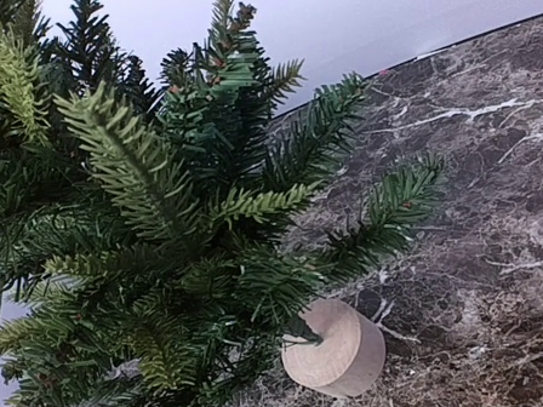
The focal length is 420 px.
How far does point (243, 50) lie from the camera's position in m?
0.159

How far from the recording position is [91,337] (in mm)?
166

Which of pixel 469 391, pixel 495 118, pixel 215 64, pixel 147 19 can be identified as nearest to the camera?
pixel 215 64

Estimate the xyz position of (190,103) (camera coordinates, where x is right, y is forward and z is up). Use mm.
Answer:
(-31, 155, 38)

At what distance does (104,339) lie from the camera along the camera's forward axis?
167mm

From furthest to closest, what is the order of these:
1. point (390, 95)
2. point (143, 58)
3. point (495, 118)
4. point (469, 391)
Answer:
point (143, 58)
point (390, 95)
point (495, 118)
point (469, 391)

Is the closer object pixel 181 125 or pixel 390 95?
pixel 181 125

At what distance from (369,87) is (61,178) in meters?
0.488

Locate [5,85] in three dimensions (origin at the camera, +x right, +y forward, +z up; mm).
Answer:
(-96, 126, 44)

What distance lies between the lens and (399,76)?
1.749 feet

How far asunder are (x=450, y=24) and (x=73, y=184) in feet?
1.786

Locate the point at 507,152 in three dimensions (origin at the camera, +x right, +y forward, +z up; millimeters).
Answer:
(228, 358, 54)

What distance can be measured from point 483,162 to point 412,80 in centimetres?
18.6

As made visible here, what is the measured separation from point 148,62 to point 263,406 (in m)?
0.570

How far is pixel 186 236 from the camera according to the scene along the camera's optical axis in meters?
0.168

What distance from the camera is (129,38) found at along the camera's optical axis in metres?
0.635

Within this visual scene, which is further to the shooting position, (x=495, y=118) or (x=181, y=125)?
(x=495, y=118)

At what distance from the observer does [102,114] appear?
121 millimetres

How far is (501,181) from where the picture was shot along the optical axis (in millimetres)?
347

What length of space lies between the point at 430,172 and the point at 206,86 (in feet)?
0.342

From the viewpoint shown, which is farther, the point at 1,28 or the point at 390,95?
the point at 390,95

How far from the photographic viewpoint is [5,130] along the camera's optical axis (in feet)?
0.477

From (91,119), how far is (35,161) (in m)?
0.047
